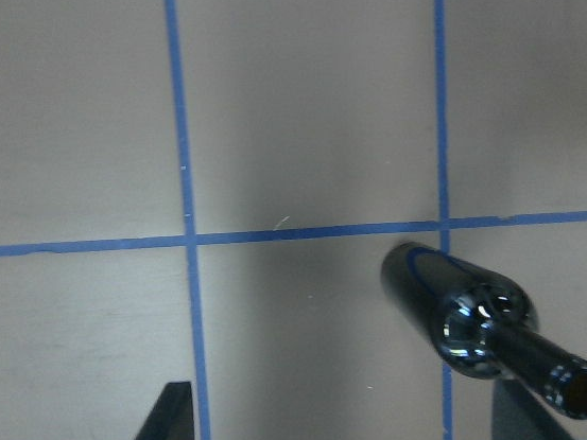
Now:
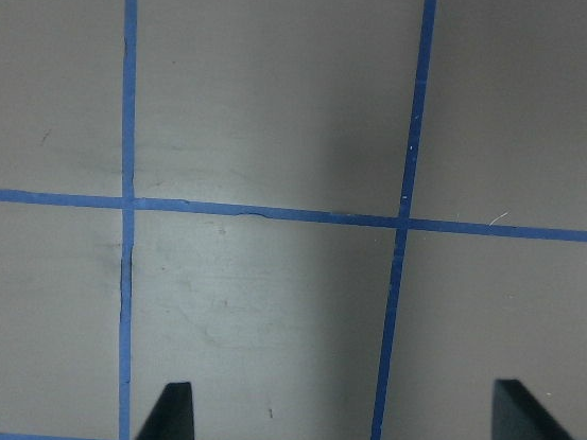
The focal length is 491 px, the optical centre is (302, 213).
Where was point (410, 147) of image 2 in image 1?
[183, 168]
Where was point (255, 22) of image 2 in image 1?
[13, 72]
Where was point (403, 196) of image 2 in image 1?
[186, 214]
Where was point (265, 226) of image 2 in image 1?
[56, 261]
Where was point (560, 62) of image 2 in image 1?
[307, 72]
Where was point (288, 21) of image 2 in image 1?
[44, 67]
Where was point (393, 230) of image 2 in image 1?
[182, 248]
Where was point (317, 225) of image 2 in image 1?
[108, 253]
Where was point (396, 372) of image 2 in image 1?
[213, 387]
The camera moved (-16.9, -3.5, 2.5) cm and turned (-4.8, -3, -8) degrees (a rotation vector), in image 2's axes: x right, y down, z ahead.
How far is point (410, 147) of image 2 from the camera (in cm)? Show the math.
In image 1: (183, 168)
Lens distortion: small
With the camera's turn undone = (183, 168) rotated by (4.8, 3, 8) degrees = (219, 112)
Shift in x = 219 - 410 = -191 px
Pixels from centre = 219 - 302 = -83 px
Depth = (focal length * move right - pixels from centre * move ahead) / shift = (491 * (-16.9) - (-83) * 2.5) / (-191) = (-8297.9 - (-207.5)) / (-191) = -8090.4 / (-191) = 42.4 cm
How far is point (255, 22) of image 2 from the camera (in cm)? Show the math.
In image 1: (13, 72)
Lens distortion: small
With the camera's turn undone = (13, 72) rotated by (4.8, 3, 8) degrees = (63, -7)
Shift in x = 63 - 255 = -192 px
Pixels from centre = 63 - 302 = -239 px
Depth = (focal length * move right - pixels from centre * move ahead) / shift = (491 * (-16.9) - (-239) * 2.5) / (-192) = (-8297.9 - (-597.5)) / (-192) = -7700.4 / (-192) = 40.1 cm
